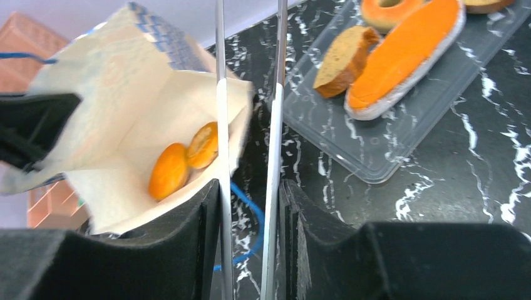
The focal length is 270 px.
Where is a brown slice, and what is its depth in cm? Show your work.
Pixel: (340, 71)
Opposite edges: (324, 97), (363, 27)
Size in pixels = sqrt((363 - 324)^2 + (97 - 27)^2) = 80 px
Physical size: about 11.5 cm
Depth = focal length * physical size / size in pixels = 270 * 11.5 / 80 = 38.8 cm
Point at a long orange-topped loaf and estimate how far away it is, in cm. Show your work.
Pixel: (401, 60)
Opposite edges: (385, 38), (423, 76)
Size in pixels = sqrt((423 - 385)^2 + (76 - 38)^2) = 54 px
Physical size: about 7.5 cm
Depth = focal length * physical size / size in pixels = 270 * 7.5 / 54 = 37.5 cm
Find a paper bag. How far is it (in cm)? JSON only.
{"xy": [126, 79], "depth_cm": 32.6}
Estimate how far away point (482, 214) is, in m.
0.311
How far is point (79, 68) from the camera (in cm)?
28.1
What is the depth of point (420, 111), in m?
0.379
